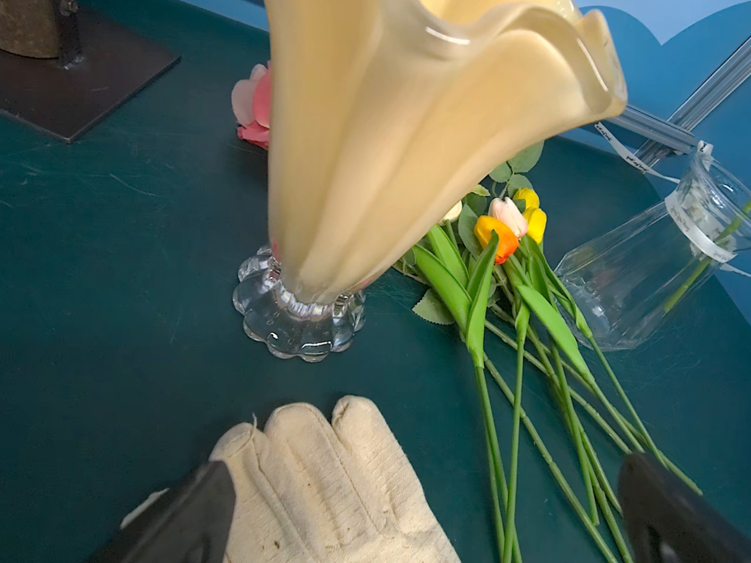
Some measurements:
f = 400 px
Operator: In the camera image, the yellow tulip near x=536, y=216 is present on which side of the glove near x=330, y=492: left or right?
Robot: right
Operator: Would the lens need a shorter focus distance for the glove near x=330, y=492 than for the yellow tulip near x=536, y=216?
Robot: yes
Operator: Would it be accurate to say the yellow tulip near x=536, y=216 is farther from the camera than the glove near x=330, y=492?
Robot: yes
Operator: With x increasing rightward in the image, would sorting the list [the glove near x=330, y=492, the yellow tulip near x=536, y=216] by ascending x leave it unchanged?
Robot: yes
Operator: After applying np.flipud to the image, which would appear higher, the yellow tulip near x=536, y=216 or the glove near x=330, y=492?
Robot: the glove
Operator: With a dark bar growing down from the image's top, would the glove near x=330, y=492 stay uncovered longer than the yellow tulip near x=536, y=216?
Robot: yes
